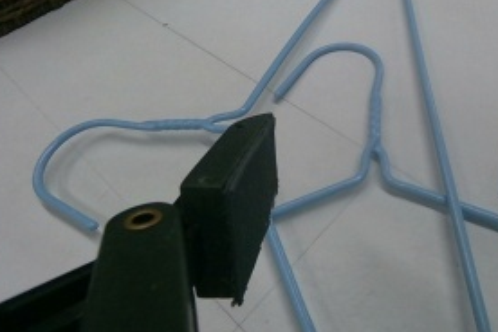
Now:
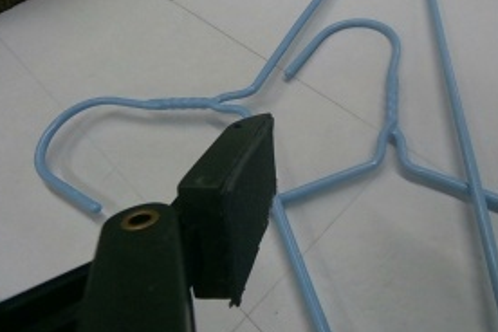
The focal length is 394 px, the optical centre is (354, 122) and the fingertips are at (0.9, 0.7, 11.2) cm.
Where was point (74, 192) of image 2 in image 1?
[72, 210]
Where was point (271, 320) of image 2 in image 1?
[262, 328]
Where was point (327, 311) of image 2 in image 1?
[315, 319]
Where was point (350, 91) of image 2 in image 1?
[336, 111]
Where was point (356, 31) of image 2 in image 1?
[341, 54]
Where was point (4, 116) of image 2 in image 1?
[1, 138]
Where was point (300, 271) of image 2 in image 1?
[289, 282]
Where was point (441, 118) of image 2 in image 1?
[421, 135]
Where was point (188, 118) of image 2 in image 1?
[182, 139]
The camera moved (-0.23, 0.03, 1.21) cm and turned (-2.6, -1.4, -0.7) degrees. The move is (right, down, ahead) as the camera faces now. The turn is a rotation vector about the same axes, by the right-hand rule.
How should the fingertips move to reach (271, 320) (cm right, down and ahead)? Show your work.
In image 1: (262, 328)
Lens distortion: small
Corrected for the turn = (262, 328) rotated by (2.6, 1.4, 0.7) degrees = (272, 304)
Disparity in y = 304 - 320 = -16 px
Pixels from centre = 304 - 122 = 182 px
Depth = (focal length * move down - pixels from centre * move ahead) / disparity = (394 * 0.03 - 182 * 1.21) / (-16) = (11.82 - 220.22) / (-16) = -208.4 / (-16) = 13.0 cm
Right of the camera = (x - centre x) * depth / focal length = (271 - 354) * 13.0 / 394 = -2.7 cm
Down from the camera = (y - centre y) * depth / focal length = (320 - 122) * 13.0 / 394 = 6.5 cm
Offset = (right, down, depth) - fingertips = (-2.7, 6.5, 13.0) - (0.9, 0.7, 11.2) = (-3.6, 5.8, 1.8) cm
Would closing now pinch that exact spot? no
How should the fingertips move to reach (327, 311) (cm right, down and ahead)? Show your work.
In image 1: (315, 319)
Lens distortion: small, but there's too little parallax to triangulate reliably
Depth by eye ≈ 13.8 cm
Right of the camera = (x - centre x) * depth / focal length = (327 - 354) * 13.8 / 394 = -0.9 cm
Down from the camera = (y - centre y) * depth / focal length = (311 - 122) * 13.8 / 394 = 6.6 cm
Offset = (right, down, depth) - fingertips = (-0.9, 6.6, 13.8) - (0.9, 0.7, 11.2) = (-1.8, 5.9, 2.6) cm
Would closing now pinch that exact spot? no
